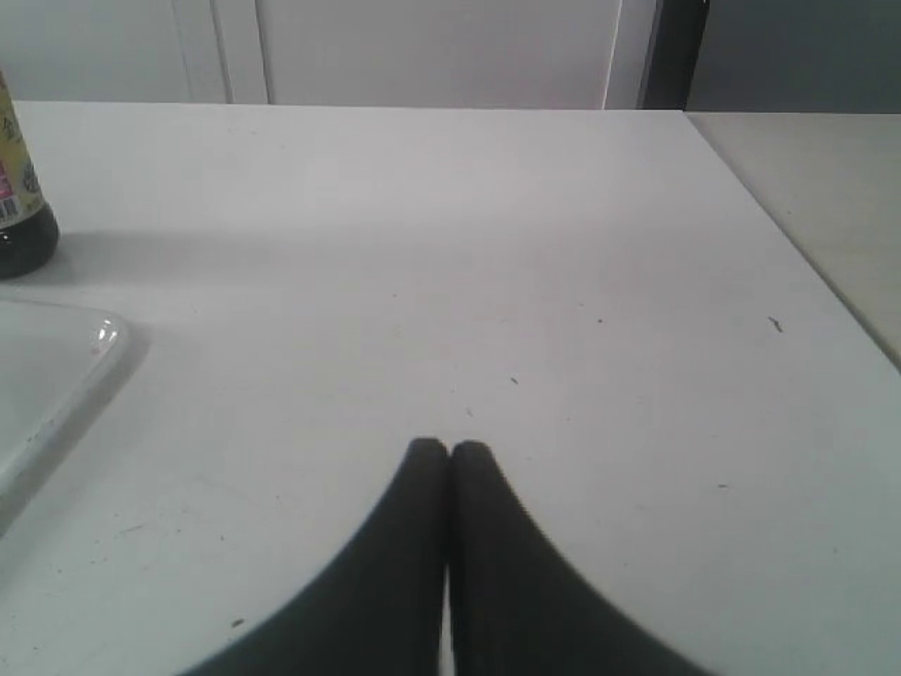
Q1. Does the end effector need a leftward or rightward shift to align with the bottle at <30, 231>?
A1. left

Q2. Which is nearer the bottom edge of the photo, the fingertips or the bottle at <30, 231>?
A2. the fingertips

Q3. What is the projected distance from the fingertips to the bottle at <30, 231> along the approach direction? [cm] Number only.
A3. 32.0

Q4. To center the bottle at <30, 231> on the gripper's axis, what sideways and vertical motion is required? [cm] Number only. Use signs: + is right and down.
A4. (-25.2, 3.4)

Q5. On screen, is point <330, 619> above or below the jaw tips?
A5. below

